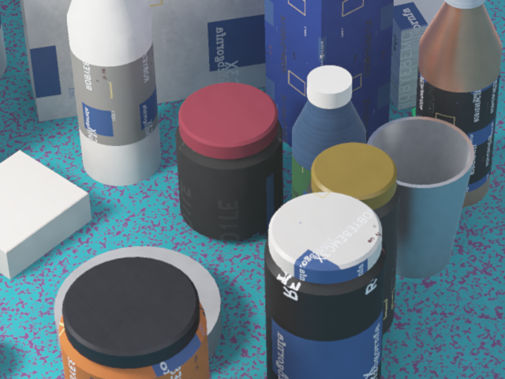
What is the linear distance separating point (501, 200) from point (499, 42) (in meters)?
0.14

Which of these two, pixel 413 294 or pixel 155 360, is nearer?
pixel 155 360

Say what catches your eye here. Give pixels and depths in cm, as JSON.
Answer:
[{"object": "box", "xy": [35, 212], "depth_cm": 129.7}]

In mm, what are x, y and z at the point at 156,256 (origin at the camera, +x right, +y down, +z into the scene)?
(-67, 47, 1267)

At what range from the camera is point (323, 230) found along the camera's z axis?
1.10 meters

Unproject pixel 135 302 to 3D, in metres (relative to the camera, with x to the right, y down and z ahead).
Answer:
(-0.070, 0.067, 1.076)

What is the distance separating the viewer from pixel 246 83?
1433mm

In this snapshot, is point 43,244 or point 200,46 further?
point 200,46

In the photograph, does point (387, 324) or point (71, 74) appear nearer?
point (387, 324)

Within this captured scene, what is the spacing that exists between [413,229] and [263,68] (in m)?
0.25

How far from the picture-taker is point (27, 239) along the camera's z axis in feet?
4.20

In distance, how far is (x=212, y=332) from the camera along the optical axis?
121.7 centimetres

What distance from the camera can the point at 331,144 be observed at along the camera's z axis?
1212 millimetres

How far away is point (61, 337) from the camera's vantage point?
1.08 m

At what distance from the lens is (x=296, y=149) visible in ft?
4.03

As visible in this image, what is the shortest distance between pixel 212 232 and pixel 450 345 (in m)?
0.19

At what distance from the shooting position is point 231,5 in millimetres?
1379

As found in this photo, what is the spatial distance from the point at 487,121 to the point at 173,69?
264 millimetres
